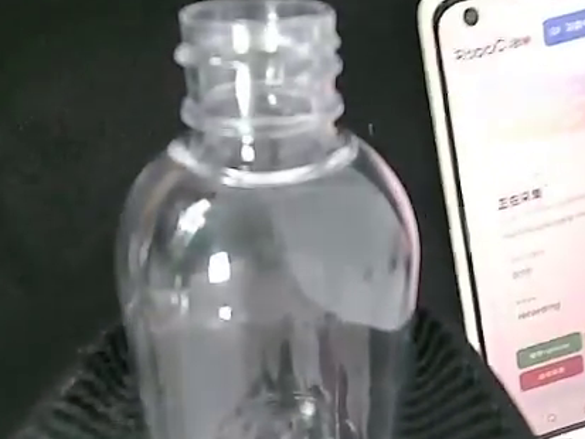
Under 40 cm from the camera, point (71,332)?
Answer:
yes
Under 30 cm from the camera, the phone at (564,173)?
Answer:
yes
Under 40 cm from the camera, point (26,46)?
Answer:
yes
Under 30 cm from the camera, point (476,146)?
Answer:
yes
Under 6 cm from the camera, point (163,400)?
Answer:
no
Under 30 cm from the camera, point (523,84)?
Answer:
yes
